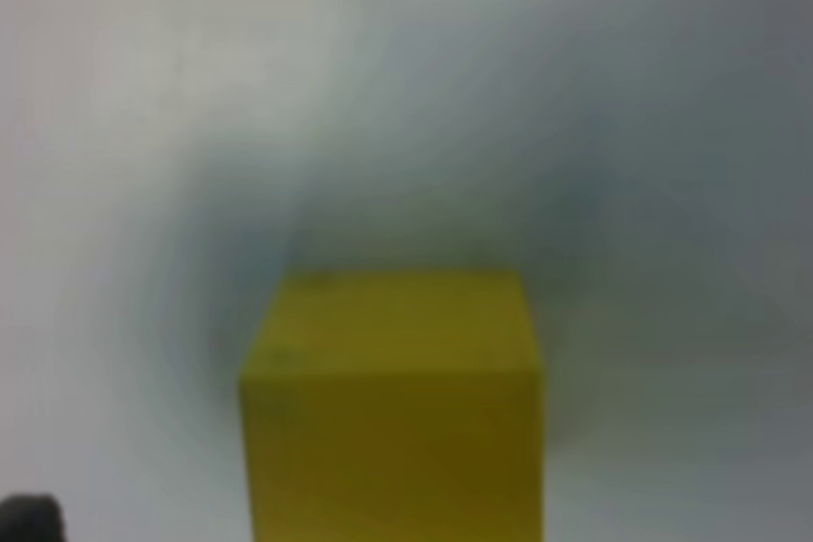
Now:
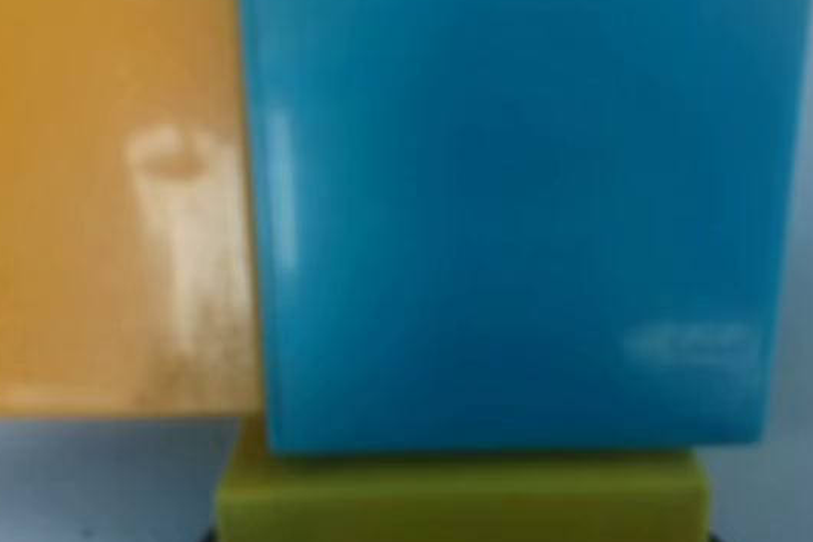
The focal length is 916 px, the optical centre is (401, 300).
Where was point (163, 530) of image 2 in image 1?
out of view
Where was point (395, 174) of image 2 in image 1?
out of view
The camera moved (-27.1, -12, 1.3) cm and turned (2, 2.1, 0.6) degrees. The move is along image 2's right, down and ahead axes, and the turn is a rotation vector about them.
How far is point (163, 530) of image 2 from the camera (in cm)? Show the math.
Match in image 1: out of view, so can't triangulate
Depth ≈ 11.9 cm
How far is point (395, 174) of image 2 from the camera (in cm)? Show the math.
Match in image 1: out of view, so can't triangulate
Depth ≈ 7.8 cm
